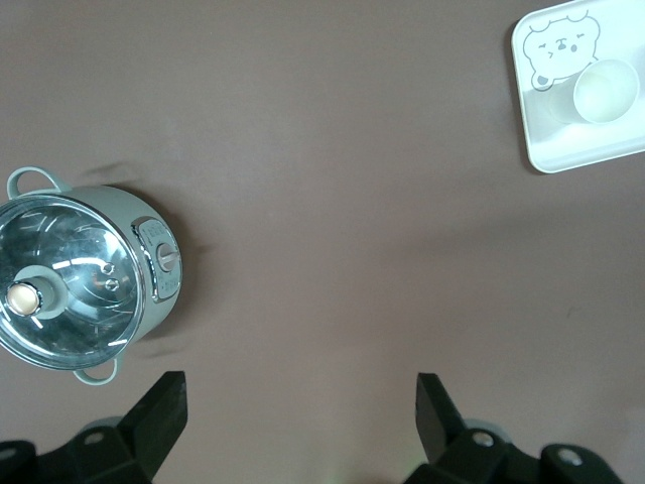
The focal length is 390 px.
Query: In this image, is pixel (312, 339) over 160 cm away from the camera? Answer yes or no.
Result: No.
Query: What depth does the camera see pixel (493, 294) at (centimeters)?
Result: Around 61.6 cm.
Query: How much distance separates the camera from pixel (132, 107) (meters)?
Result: Looks like 0.591 m.
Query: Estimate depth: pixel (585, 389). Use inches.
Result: I'd say 25.1 in.
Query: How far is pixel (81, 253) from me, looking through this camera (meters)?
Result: Somewhere near 0.513 m.
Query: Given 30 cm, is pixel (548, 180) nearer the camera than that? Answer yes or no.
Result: No.
